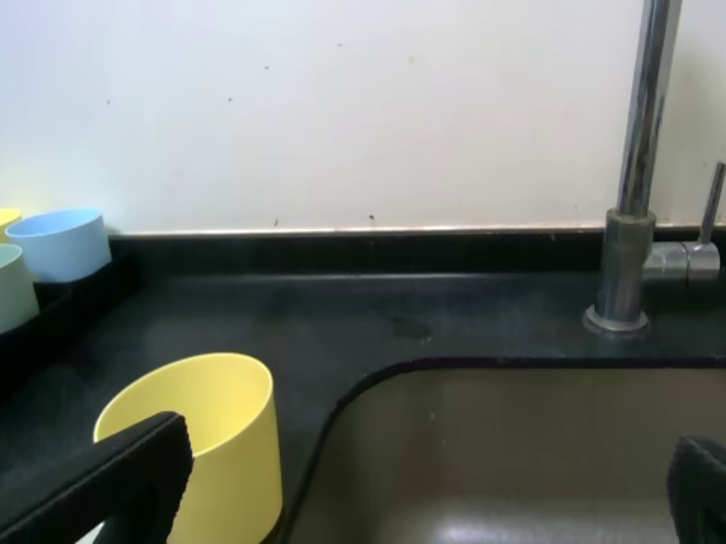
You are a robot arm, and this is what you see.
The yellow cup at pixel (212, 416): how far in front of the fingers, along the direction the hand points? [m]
0.134 m

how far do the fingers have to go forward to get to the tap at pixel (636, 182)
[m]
0.302 m

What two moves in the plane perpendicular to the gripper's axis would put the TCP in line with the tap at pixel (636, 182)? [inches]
6.0 in right; 1.5 in down

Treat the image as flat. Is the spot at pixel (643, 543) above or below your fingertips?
below

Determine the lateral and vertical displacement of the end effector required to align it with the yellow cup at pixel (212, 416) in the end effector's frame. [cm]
12.4 cm left; 12.3 cm down

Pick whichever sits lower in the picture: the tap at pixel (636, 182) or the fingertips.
the fingertips

